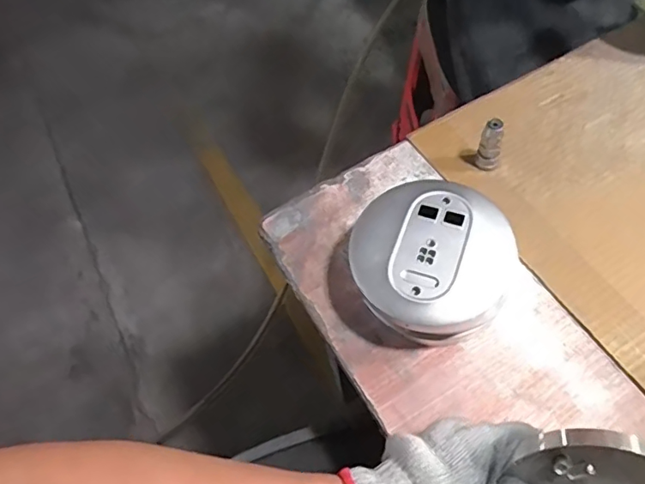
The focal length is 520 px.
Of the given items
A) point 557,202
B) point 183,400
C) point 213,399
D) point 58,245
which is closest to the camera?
point 557,202

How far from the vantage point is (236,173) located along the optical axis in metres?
1.314

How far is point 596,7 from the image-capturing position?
72.8 cm

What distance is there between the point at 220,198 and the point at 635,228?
1034 millimetres

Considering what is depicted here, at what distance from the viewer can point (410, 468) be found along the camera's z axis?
1.079 ft

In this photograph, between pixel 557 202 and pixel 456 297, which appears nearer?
pixel 456 297

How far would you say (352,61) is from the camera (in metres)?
1.435

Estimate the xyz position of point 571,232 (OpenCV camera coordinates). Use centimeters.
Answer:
(23.7, -0.9, 48.2)

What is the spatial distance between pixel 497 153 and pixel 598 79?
0.584 ft

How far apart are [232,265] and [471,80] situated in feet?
2.563

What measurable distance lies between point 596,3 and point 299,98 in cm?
93.5

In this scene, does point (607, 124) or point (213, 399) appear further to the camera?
point (213, 399)

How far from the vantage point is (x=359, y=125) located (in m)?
1.601

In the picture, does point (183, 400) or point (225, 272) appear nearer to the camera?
point (183, 400)

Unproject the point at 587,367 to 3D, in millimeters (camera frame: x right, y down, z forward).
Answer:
(220, 104, 419)

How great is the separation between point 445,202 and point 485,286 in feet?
0.262

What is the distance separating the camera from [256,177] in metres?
1.304

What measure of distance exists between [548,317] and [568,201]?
0.416ft

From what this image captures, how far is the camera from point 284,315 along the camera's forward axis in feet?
3.018

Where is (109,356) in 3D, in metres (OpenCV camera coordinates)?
(-0.473, 0.255, 1.188)

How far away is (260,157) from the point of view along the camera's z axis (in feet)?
4.572

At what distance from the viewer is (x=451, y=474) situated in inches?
12.41

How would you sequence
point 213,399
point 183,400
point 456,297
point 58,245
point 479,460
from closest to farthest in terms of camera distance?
point 479,460 → point 456,297 → point 213,399 → point 183,400 → point 58,245
